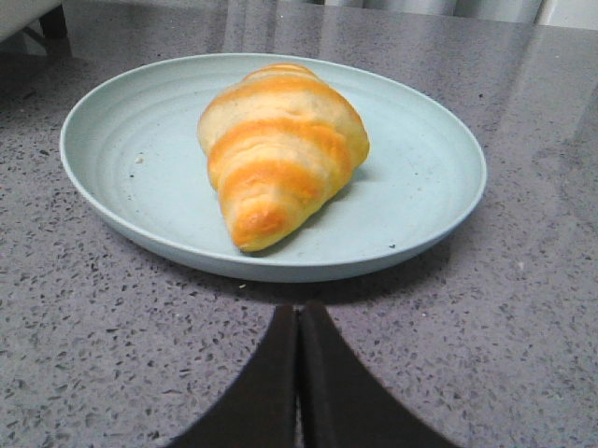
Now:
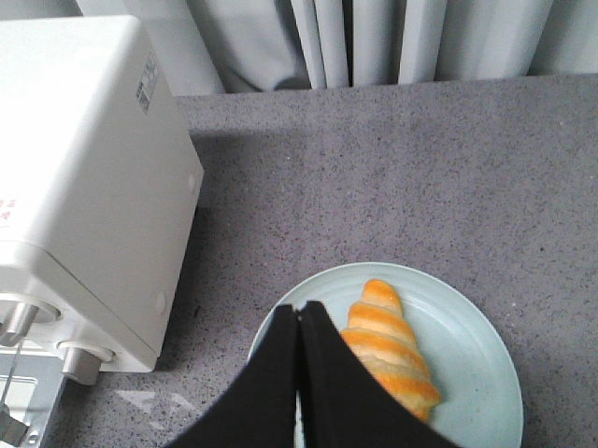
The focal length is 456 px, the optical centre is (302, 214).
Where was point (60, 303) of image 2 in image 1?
out of view
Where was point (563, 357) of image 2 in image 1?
[521, 162]
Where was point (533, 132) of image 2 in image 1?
[460, 39]
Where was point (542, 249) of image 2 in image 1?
[481, 96]
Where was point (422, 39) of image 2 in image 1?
out of view
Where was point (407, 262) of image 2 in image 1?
hidden
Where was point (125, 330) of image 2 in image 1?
out of view
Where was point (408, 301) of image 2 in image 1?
hidden
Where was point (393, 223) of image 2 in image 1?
hidden
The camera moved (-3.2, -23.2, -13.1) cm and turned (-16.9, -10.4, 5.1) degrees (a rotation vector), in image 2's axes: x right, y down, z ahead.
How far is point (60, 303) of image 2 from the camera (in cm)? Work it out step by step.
Same point in image 1: out of view, so can't triangulate
Depth ≈ 24.7 cm
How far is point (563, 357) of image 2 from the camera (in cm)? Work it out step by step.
Same point in image 1: (521, 162)
Lens distortion: small
Corrected for the turn = (521, 162) rotated by (16.9, 10.4, -5.1) degrees = (649, -28)
Parallax in y = -28 - 357 = -385 px
Pixels from centre = -28 - 214 = -242 px
Depth = (focal length · move down - pixels from centre · move ahead) / parallax = (456 · (-23.2) - (-242) · (-13.1)) / (-385) = (-10579.2 - 3170.2) / (-385) = -13749.4 / (-385) = 35.7 cm
